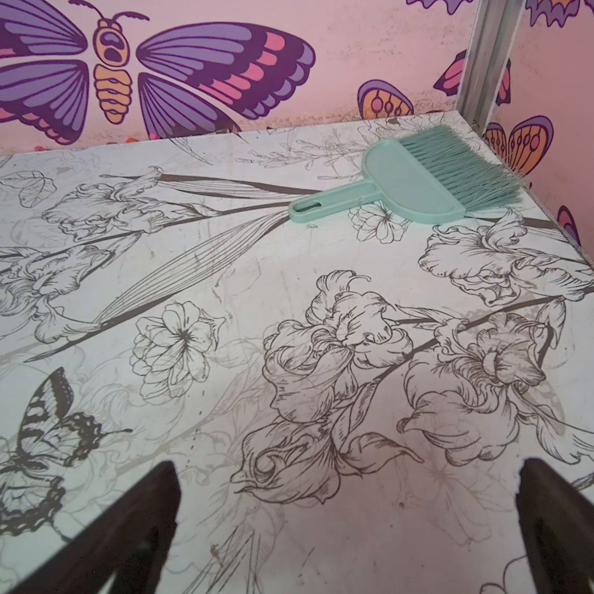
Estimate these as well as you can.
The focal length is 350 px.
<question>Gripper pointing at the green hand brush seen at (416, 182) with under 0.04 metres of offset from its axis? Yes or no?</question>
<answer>no</answer>
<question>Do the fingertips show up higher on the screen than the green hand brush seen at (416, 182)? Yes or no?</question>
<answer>no</answer>
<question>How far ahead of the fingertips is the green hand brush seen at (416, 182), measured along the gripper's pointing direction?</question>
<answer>0.259 metres</answer>
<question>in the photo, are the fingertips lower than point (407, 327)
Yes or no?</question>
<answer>yes</answer>
